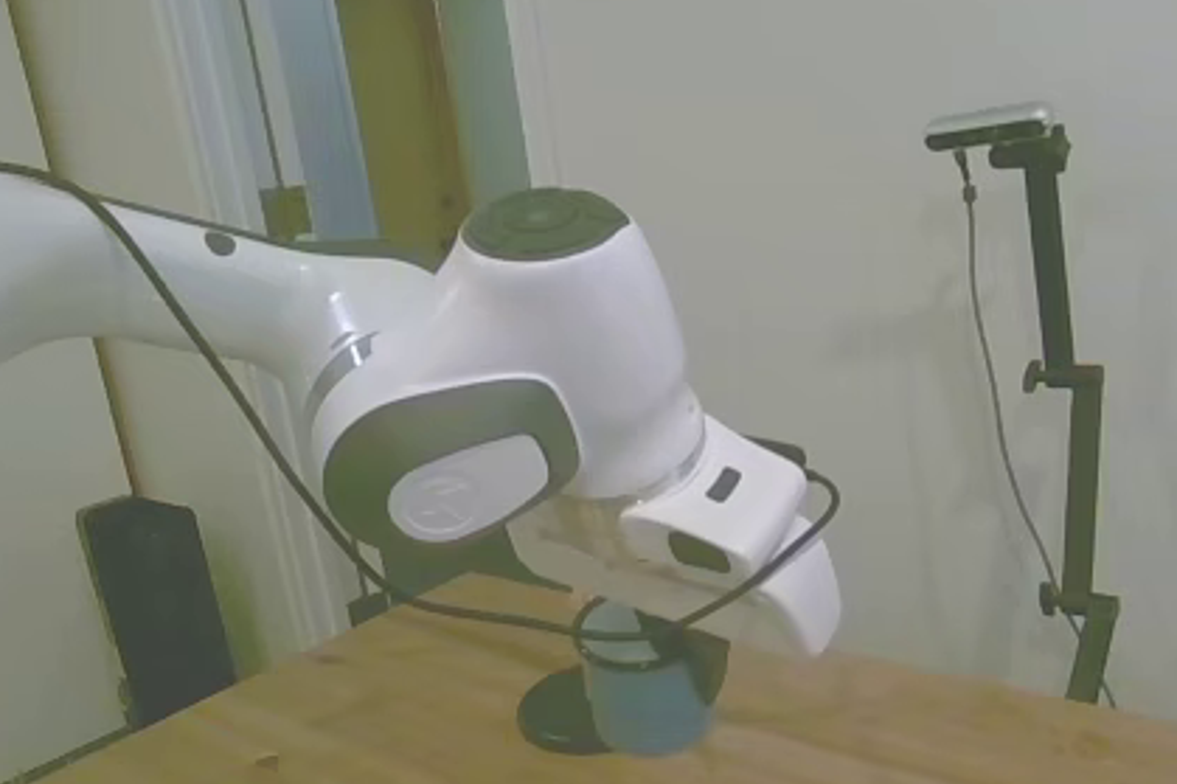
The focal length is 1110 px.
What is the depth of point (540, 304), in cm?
45.5
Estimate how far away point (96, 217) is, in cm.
46.6
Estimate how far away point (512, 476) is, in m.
0.47
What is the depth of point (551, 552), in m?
0.64
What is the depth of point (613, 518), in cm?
53.4
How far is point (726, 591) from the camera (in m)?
0.57
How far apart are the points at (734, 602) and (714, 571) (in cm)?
3.7
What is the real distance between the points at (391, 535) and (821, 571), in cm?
21.5
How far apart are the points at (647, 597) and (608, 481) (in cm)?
12.1
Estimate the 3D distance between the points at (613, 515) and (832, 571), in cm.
12.0
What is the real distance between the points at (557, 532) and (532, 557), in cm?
4.1
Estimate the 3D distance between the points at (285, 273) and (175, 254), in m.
0.05
